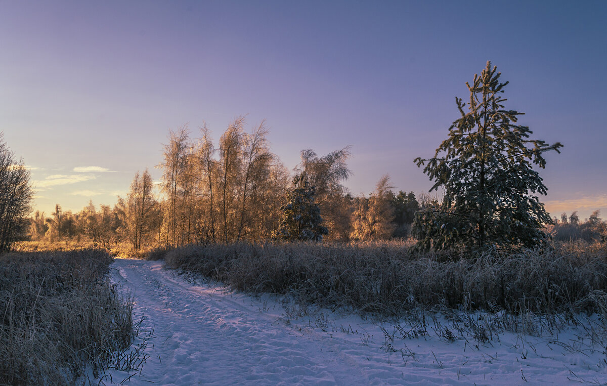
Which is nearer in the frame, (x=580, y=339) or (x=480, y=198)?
(x=580, y=339)

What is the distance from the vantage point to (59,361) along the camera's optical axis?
10.3 ft

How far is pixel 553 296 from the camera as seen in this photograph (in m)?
4.82

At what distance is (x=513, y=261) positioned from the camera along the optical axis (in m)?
5.49

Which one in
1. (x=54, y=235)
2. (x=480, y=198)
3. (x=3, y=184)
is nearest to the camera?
(x=480, y=198)

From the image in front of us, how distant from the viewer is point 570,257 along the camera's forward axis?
6184 millimetres

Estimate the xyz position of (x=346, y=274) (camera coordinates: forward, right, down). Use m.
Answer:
(6.75, 0.96, 1.83)

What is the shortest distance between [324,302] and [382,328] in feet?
5.99

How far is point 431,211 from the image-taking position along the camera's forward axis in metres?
7.54

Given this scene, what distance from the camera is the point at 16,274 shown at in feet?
24.6

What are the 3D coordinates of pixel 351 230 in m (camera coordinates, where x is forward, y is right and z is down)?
(35.94, 5.72, 4.48)

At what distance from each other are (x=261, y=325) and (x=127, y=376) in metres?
2.54

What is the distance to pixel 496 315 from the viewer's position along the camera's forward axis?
4660 millimetres

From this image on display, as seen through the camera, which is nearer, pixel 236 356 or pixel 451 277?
pixel 236 356

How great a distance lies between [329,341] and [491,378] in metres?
2.16

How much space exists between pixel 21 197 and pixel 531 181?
93.4 ft

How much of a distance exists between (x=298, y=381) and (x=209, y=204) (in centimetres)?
2040

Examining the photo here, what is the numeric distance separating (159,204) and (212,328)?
1145 inches

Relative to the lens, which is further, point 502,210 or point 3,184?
point 3,184

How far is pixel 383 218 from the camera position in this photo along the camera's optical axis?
33.0 meters

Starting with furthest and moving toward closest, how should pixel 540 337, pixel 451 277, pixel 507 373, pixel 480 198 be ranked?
pixel 480 198 > pixel 451 277 > pixel 540 337 > pixel 507 373

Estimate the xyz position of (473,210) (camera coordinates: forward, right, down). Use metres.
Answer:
(7.33, 4.14, 0.42)

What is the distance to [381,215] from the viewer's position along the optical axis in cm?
3328
